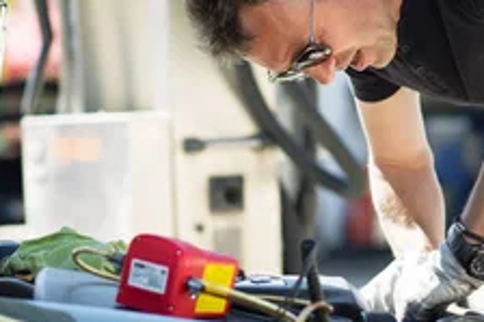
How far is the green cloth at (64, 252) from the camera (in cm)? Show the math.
Edge pixels: (11, 253), (125, 253)
Real size ≈ 19.8 cm
Size in the image = 125 - 11 = 114 px
Focal length ≈ 1690 px
Distance = focal length × real size / size in the image = 1690 × 19.8 / 114 = 293.5 cm
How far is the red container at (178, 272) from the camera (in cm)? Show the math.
Edge pixels: (120, 268), (234, 287)
Real size ≈ 16.9 cm
Size in the image = √((234 - 120)² + (287 - 268)²) = 116 px
Distance = focal length × real size / size in the image = 1690 × 16.9 / 116 = 246.2 cm
